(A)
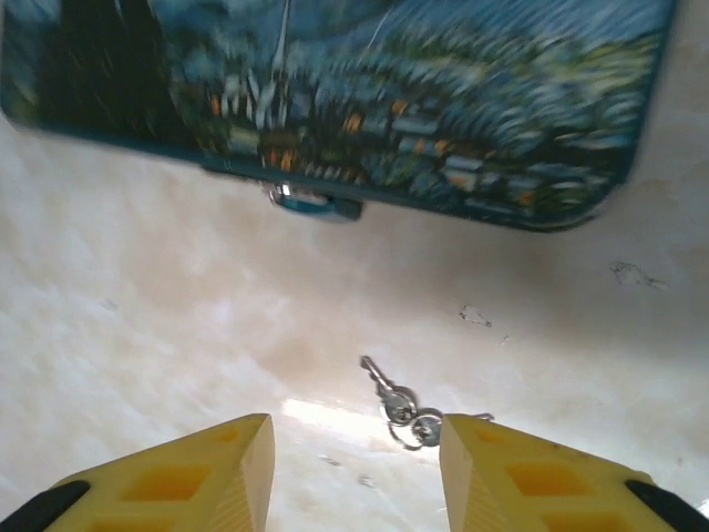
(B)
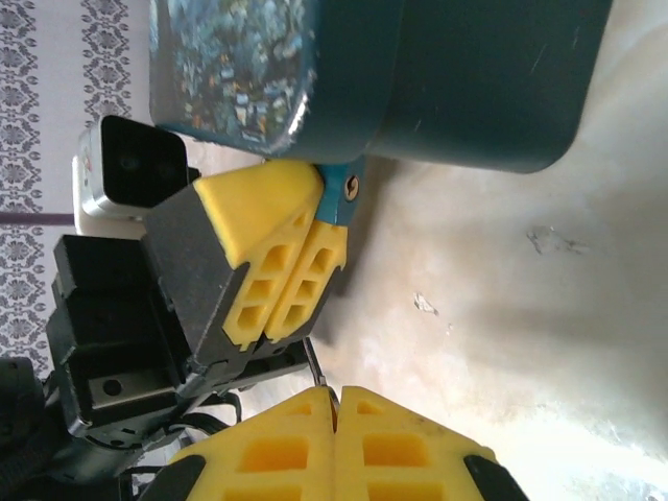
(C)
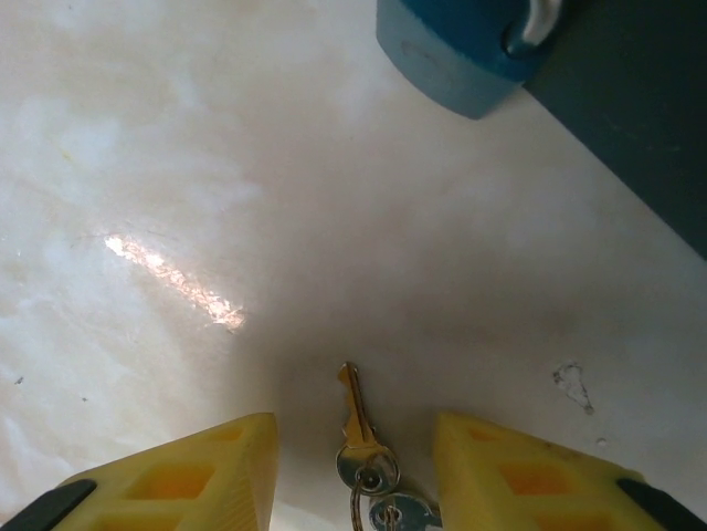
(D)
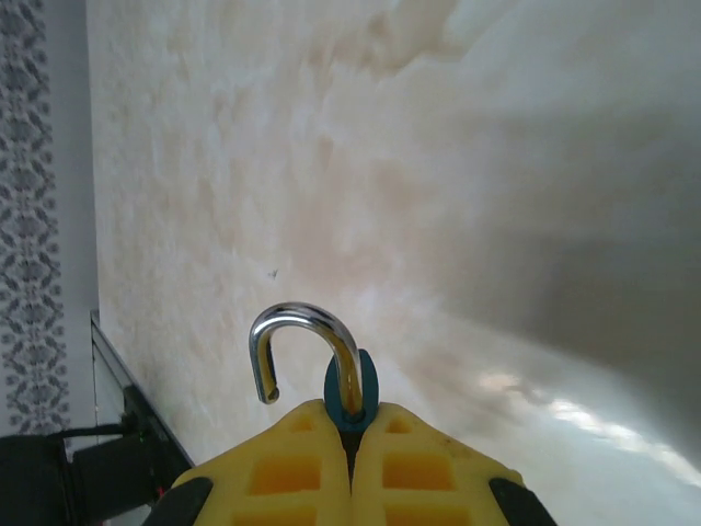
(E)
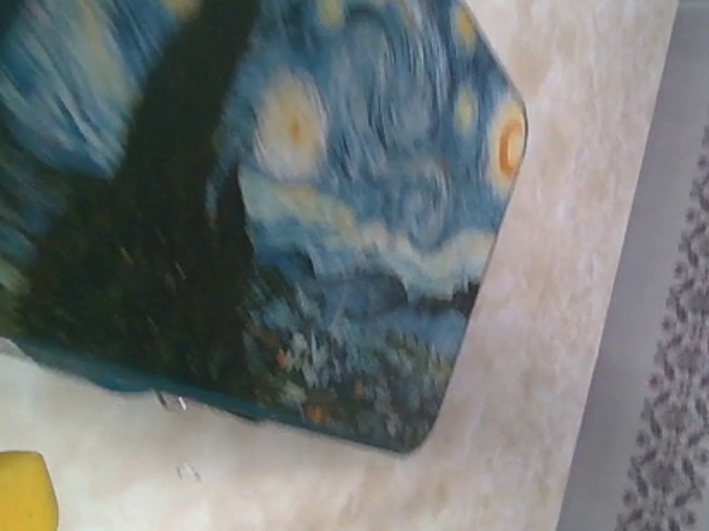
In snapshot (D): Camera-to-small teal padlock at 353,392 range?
84 mm
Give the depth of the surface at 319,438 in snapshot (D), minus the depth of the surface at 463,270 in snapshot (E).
-147 mm
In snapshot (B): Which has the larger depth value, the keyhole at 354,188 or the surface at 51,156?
the surface at 51,156
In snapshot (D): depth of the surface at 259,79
213 mm
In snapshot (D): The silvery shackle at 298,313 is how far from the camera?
79 mm
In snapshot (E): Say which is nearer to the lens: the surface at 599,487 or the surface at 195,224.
the surface at 195,224
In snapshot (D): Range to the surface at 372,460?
68 mm
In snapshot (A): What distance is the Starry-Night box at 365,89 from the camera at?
90 mm
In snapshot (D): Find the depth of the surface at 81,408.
636 mm
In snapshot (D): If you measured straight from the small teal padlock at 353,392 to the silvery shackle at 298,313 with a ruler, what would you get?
19 mm
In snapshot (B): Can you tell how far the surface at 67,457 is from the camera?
185 mm
